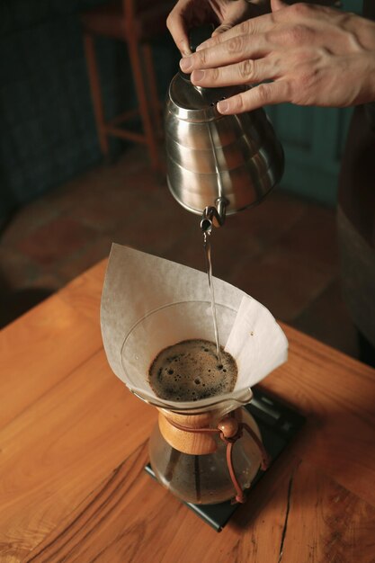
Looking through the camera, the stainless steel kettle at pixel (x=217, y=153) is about 75.8cm away.
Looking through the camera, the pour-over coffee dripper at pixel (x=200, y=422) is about 77.6cm away.
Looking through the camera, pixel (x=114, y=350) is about 80.0cm away.
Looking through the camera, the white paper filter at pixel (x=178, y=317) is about 86.0cm away.
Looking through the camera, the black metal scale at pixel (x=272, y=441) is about 89.1cm away.
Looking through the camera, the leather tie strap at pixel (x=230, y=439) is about 77.7cm away.
